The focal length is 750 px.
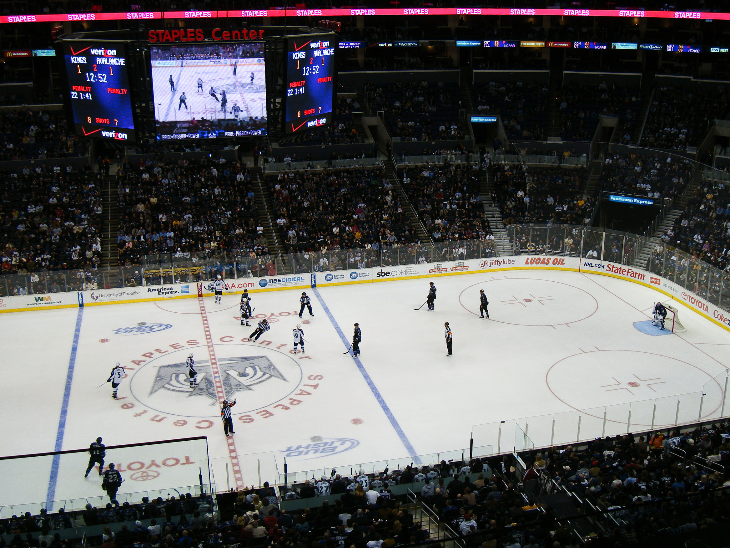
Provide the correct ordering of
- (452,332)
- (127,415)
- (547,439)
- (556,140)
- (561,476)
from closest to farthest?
(561,476), (547,439), (127,415), (452,332), (556,140)

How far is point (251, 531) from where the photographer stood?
13287mm

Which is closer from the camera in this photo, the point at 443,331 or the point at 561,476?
the point at 561,476

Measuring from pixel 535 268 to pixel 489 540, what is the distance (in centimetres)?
2539

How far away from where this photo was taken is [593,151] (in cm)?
3996

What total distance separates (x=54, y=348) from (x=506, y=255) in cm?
2039

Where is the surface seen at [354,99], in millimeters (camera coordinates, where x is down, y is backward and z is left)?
(-10514, -45455, 624)

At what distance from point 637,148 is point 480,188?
27.0ft

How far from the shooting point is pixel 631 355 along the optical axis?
25788 mm

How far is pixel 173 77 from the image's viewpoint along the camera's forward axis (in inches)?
898

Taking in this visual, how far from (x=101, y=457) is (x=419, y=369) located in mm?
11829

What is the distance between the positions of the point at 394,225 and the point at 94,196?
1450cm

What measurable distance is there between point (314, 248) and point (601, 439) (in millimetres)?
20011

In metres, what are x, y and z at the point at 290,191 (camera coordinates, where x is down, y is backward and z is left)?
(-4.15, -37.92, 3.75)

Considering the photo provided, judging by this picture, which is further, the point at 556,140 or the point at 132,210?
the point at 556,140

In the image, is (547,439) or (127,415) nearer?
(547,439)

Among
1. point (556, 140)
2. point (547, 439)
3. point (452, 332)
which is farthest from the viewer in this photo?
point (556, 140)

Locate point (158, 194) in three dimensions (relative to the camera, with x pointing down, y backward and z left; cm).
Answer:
(-388, -3655, 1003)

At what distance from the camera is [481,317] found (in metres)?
29.7

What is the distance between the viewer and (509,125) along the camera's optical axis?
44831 millimetres

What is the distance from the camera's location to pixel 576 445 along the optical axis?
18.0 m

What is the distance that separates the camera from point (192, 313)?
30449 millimetres

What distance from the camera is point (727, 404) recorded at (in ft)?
66.9
